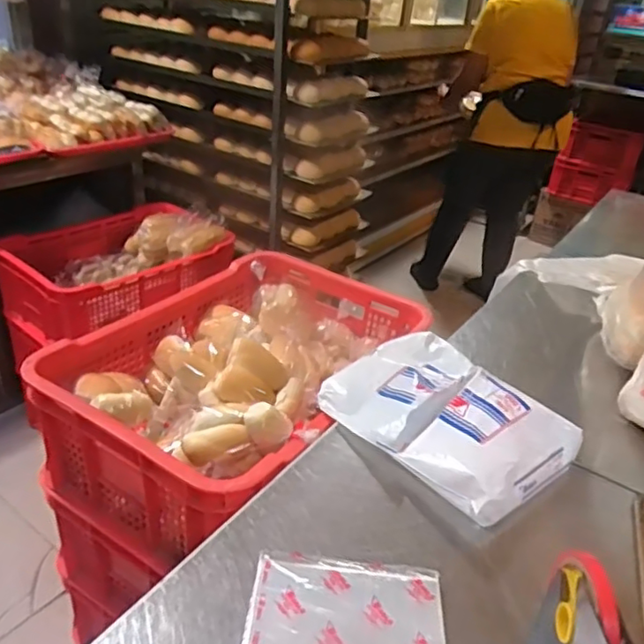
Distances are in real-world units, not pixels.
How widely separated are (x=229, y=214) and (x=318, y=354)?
100.3 cm

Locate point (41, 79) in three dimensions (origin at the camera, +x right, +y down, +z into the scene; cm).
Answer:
(-77.9, -67.1, 165.3)

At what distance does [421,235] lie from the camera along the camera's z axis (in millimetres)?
2734

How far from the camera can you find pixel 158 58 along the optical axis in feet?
5.644

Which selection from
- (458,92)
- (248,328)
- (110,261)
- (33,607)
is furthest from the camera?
(458,92)

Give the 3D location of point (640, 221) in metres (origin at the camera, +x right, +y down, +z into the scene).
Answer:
(1.304, -0.410, 2.444)

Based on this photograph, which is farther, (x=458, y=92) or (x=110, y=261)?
(x=458, y=92)

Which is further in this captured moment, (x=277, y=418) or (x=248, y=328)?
(x=248, y=328)

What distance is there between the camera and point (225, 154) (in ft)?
5.775

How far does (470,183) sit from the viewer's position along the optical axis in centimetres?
225.1

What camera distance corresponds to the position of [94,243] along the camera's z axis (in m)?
1.610

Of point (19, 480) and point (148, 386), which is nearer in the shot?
point (148, 386)

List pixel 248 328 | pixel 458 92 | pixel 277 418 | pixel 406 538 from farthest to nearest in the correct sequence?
pixel 458 92
pixel 248 328
pixel 277 418
pixel 406 538

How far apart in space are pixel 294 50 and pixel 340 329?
824 millimetres

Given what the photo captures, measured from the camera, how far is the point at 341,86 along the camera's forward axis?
1591 mm

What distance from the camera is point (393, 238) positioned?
2.693 m

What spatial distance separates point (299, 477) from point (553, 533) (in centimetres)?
25.8

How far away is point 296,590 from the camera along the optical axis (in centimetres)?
49.1

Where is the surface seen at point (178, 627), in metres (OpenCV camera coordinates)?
(-0.113, 0.240, 0.468)

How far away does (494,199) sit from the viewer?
2292 millimetres

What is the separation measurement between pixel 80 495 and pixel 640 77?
2.590 m

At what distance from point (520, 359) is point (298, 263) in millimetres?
423

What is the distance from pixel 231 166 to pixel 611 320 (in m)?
1.253
